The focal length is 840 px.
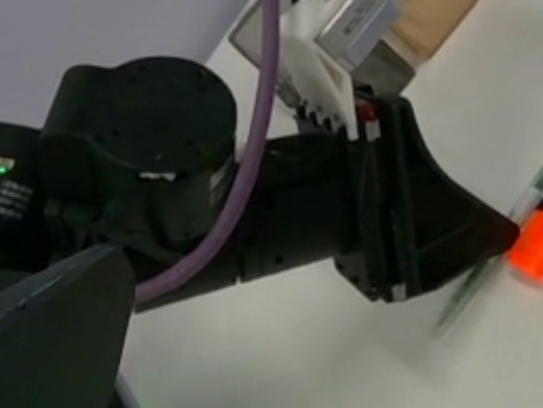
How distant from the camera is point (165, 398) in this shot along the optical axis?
2.087ft

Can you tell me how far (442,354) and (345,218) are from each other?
11.4 centimetres

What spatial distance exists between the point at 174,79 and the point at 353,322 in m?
0.244

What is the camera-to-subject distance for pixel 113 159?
1.004 ft

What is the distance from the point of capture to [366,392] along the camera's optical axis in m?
0.485

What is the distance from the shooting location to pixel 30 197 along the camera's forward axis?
14.61 inches

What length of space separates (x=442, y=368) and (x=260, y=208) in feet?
0.493

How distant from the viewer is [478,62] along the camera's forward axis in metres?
0.544

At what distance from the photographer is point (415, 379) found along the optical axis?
461mm

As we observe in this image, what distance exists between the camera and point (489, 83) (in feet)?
1.729

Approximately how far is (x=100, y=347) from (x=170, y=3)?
753 millimetres

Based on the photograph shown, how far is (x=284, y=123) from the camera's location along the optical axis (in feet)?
2.072

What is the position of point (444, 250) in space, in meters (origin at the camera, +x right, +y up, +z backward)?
(0.089, -0.024, -0.421)

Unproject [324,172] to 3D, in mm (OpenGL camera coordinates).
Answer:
(25, 15, -387)

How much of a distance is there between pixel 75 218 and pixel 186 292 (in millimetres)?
64

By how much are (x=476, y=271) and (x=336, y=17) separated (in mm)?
180

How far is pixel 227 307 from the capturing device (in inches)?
24.89

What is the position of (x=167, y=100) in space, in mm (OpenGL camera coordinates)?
(-38, 40, -323)
